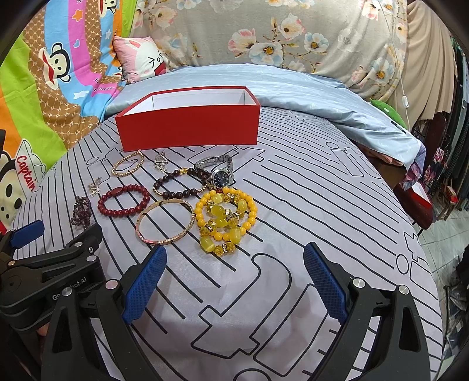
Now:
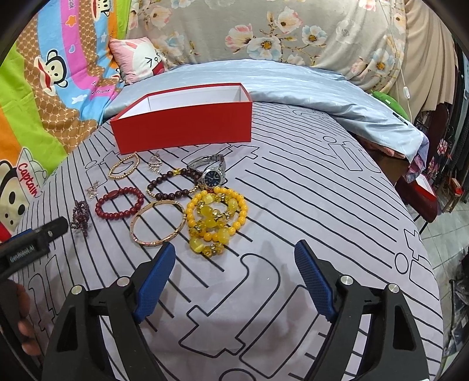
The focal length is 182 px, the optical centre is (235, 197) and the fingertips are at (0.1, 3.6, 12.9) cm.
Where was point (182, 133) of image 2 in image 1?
[188, 133]
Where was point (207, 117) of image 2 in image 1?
[214, 118]
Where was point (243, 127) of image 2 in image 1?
[249, 130]
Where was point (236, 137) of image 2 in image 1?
[242, 140]
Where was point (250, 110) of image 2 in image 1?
[257, 113]
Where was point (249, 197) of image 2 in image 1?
[258, 198]
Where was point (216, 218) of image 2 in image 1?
[228, 218]
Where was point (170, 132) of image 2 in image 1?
[176, 132]
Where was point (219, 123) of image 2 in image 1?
[226, 125]
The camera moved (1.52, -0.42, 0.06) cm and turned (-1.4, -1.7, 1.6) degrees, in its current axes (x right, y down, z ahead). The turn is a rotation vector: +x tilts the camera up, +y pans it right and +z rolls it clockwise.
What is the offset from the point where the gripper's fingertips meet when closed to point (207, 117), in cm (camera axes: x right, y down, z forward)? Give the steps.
Same point in image 1: (214, 118)
Lens distortion: too large to triangulate
Depth by eye ≈ 24.4 cm
Right of the camera ≈ -4.1 cm
Down from the camera ≈ -11.5 cm
Offset = (right, down, depth) - fingertips = (-4.1, -11.5, 24.4) - (0.1, 3.6, 12.9) = (-4.2, -15.1, 11.5) cm
Between the fingers? no
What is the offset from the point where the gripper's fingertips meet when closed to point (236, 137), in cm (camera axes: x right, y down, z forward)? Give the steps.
Same point in image 1: (242, 140)
Lens distortion: small
With the camera's turn undone = (242, 140) rotated by (1.4, 1.7, -1.6) degrees = (246, 135)
Disparity in x = 246 - 236 = 10 px
Pixels from centre = 246 - 235 = 11 px
Depth = (focal length * move right - pixels from centre * move ahead) / disparity = (182 * 1.52 - 11 * 0.06) / 10 = (276.64 - 0.66) / 10 = 275.98 / 10 = 27.6 cm
Right of the camera ≈ 0.1 cm
Down from the camera ≈ -9.3 cm
Offset = (right, down, depth) - fingertips = (0.1, -9.3, 27.6) - (0.1, 3.6, 12.9) = (0.0, -12.9, 14.7) cm
Between the fingers? no
